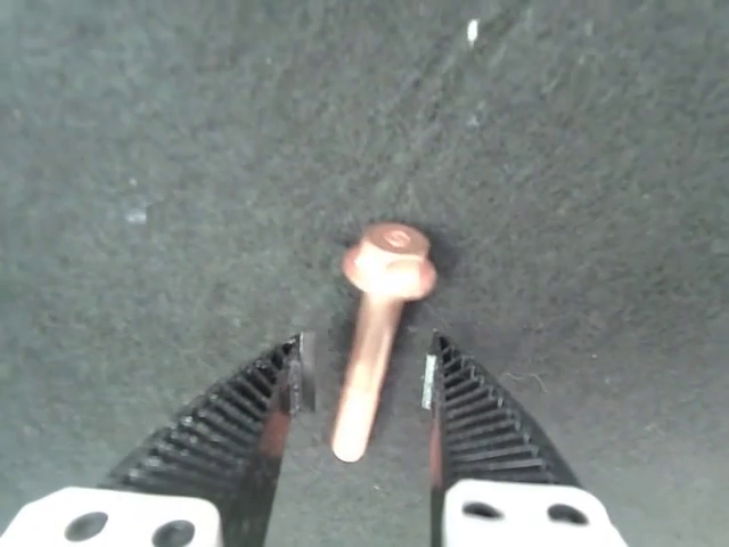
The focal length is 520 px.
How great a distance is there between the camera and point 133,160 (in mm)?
104

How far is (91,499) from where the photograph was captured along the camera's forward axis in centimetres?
7.2

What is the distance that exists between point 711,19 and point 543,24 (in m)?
0.03

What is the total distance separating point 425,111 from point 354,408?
80 millimetres

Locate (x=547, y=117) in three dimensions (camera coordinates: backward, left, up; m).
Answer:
(-0.104, -0.038, 0.030)

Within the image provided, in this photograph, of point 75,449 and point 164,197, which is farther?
point 75,449

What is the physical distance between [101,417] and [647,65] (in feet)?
0.51

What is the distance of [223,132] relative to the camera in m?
0.10

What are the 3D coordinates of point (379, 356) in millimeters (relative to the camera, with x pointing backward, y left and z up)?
(-130, -6, -23)

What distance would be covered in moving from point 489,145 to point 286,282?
0.179 ft

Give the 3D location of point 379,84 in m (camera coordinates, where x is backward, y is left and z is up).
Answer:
(-0.098, -0.005, 0.034)

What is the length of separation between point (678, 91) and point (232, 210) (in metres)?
0.09

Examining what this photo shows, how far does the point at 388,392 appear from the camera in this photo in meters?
0.15

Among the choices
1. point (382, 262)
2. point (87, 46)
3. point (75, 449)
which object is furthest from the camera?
point (75, 449)

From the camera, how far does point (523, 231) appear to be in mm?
118

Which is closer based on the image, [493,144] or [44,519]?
[44,519]

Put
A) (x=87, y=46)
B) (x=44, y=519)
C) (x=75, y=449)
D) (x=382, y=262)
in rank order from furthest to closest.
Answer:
(x=75, y=449), (x=382, y=262), (x=87, y=46), (x=44, y=519)

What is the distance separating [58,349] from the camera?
0.424 feet

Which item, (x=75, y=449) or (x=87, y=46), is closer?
(x=87, y=46)

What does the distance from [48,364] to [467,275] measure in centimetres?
10.7

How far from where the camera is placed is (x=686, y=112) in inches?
4.12

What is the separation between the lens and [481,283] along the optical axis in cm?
12.5

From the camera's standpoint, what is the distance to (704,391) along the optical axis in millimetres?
152
